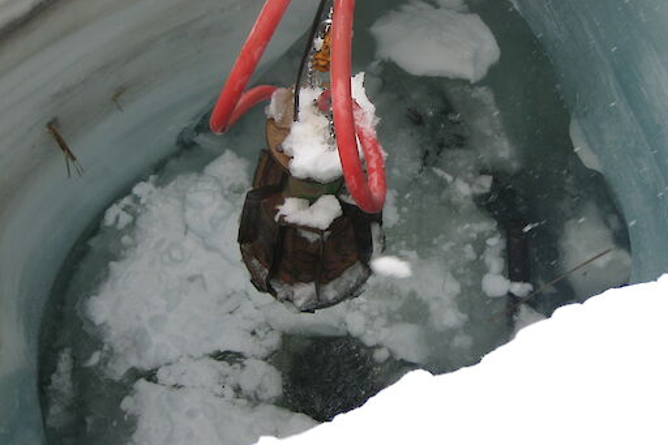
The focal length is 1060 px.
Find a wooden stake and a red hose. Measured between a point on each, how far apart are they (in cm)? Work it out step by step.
Wooden stake: at (64, 149), depth ≈ 227.9 cm
Red hose: at (345, 108), depth ≈ 168.4 cm
Offset across the image ≈ 63.1 cm
Depth offset = 227.9 - 168.4 = 59.5 cm
Distance = √(offset across the image² + depth offset²) = √(63.1² + 59.5²) = 86.7 cm
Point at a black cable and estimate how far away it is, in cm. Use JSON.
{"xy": [325, 0], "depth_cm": 170.1}
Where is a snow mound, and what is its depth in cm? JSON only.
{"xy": [436, 42], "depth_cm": 290.6}
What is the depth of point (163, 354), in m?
2.541
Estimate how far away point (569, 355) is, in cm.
146.3
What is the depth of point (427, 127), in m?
2.845
